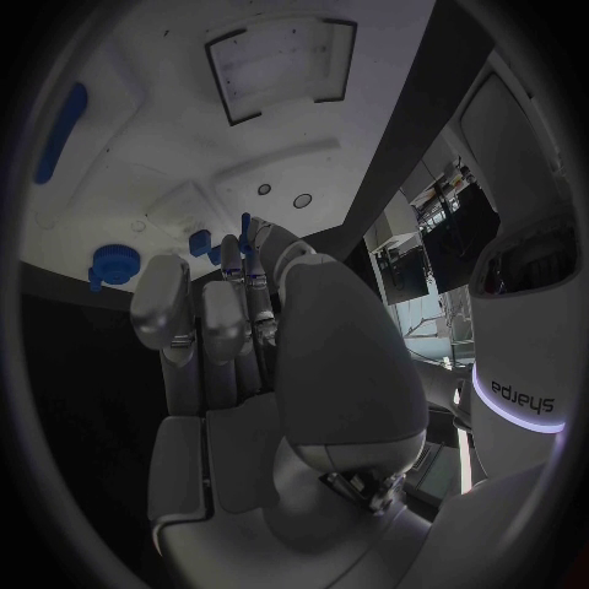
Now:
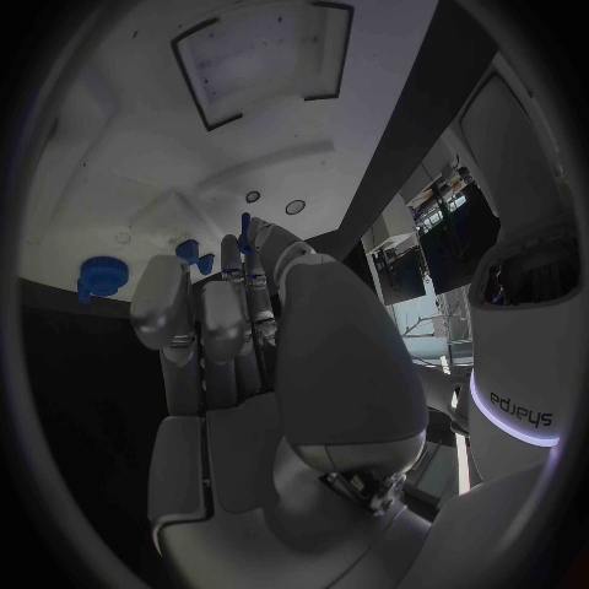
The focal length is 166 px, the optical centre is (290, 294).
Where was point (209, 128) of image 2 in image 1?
[231, 123]
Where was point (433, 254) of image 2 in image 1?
[436, 253]
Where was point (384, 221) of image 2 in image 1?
[387, 219]
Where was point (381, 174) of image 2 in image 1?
[382, 171]
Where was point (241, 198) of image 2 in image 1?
[253, 190]
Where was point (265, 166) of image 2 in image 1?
[277, 161]
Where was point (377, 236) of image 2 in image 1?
[380, 235]
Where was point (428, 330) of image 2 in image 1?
[432, 330]
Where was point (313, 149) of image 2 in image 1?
[320, 146]
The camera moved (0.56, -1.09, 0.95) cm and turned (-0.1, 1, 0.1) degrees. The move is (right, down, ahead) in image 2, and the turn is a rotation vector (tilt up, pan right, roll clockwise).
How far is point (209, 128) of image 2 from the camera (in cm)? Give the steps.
In image 1: (231, 123)
Lens distortion: too large to triangulate
Estimated depth ≈ 5.6 cm
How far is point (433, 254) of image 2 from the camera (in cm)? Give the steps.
In image 1: (436, 253)
Lens distortion: too large to triangulate
Estimated depth ≈ 91.2 cm
